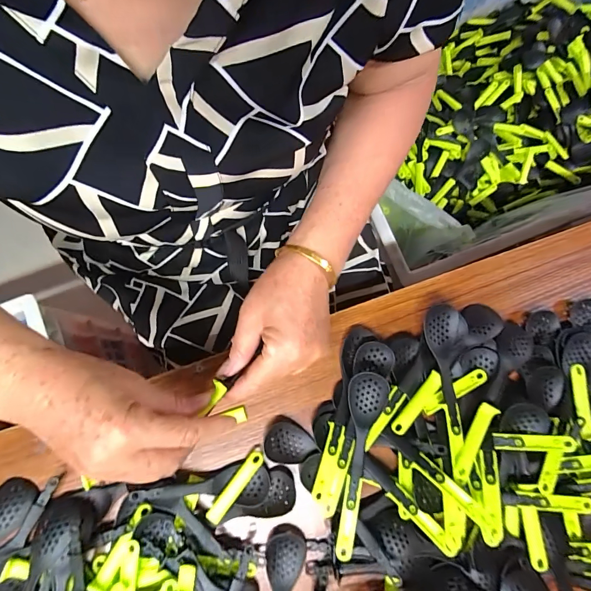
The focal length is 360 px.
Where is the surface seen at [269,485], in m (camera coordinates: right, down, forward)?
(-0.026, 0.194, 0.371)

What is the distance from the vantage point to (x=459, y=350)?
395 millimetres

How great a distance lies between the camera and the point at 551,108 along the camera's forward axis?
0.794 m

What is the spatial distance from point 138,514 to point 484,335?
0.401 m

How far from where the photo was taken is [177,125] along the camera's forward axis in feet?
0.722

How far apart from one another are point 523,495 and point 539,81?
0.867 meters

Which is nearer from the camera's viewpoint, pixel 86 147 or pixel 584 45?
pixel 86 147

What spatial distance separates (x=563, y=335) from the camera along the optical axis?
1.344 feet

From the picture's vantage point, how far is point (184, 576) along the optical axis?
0.337 meters

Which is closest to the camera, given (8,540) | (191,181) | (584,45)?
(191,181)

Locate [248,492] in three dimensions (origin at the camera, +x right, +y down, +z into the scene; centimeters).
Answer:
(-4.8, 20.1, 37.0)

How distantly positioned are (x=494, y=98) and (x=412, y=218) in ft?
1.340

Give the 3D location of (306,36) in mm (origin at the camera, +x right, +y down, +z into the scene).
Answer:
(6, -142, 199)

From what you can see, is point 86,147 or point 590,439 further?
point 590,439

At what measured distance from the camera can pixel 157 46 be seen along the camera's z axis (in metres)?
0.194

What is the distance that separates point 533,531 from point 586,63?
92.6 centimetres

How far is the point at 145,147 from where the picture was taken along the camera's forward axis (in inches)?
8.62

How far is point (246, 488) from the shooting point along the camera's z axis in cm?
37.1

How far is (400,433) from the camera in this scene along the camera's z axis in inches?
14.81

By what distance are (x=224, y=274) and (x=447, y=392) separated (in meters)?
0.299

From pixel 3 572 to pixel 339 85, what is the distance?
1.661 ft

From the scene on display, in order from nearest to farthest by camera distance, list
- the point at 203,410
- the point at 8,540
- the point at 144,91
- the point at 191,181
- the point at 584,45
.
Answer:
the point at 144,91
the point at 191,181
the point at 203,410
the point at 8,540
the point at 584,45

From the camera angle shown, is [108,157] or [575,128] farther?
[575,128]
